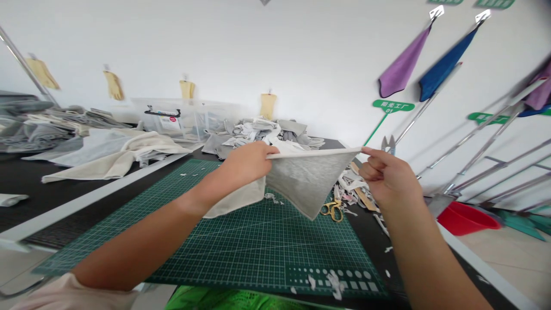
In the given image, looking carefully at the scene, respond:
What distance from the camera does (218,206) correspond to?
0.291 meters

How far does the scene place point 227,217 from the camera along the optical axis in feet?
1.147

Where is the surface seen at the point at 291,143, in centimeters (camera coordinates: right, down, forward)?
(10.4, -7.5, 74.0)

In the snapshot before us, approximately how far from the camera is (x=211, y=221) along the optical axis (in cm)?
33.3

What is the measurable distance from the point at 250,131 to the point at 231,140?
0.429 feet

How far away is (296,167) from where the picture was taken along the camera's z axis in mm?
308

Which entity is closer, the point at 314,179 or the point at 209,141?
the point at 314,179

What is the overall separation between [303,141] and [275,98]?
58.3 cm

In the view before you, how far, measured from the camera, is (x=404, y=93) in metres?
1.008

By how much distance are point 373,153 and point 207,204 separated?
306mm

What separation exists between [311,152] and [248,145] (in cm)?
13.1

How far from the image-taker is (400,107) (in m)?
1.105

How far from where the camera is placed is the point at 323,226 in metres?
0.361

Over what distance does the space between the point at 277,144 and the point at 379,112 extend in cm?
106.9

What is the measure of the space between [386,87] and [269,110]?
0.918m

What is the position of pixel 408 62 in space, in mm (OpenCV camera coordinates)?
(879, -786, 849)

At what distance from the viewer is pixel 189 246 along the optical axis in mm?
275

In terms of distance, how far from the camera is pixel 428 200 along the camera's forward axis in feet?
4.991

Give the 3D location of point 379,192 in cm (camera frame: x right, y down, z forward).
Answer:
(18.5, 8.8, 22.9)

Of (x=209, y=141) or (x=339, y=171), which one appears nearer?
(x=339, y=171)
